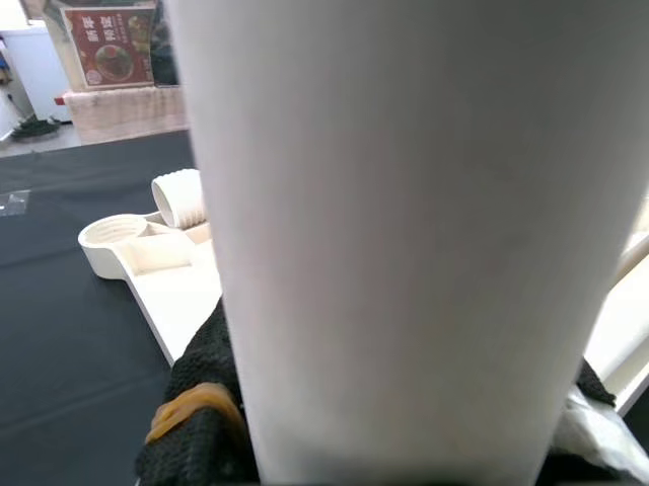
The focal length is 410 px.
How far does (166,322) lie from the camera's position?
279 mm

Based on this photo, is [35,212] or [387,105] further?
[35,212]

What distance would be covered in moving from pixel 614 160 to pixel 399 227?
0.023 m

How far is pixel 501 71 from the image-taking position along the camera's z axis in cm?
3.9

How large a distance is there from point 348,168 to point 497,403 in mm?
40

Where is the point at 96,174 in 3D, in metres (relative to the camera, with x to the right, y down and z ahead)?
(-0.327, -0.093, 0.570)

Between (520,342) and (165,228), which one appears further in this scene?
(165,228)

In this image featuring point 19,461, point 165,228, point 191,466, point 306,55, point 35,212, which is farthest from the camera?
point 35,212

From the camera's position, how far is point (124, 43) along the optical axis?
1035 millimetres

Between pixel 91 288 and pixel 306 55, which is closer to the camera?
pixel 306 55

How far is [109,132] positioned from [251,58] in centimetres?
124.6

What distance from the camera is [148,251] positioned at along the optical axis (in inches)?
12.99

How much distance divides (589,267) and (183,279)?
312mm

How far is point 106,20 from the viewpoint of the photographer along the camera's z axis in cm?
100.2

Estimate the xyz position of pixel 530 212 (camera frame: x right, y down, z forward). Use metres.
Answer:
(0.021, -0.003, 0.043)

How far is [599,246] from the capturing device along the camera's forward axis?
0.152 ft

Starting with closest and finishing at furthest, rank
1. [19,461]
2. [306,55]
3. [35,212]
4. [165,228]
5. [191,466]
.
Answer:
[306,55] < [191,466] < [19,461] < [165,228] < [35,212]

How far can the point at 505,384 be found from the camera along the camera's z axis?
5.5 cm

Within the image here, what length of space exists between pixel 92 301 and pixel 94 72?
0.963 metres

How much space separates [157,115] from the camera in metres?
1.117

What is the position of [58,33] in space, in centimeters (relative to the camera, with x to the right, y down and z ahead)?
(-67.8, -51.7, 101.2)

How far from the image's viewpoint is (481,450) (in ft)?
0.201

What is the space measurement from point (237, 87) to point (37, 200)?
0.581 metres
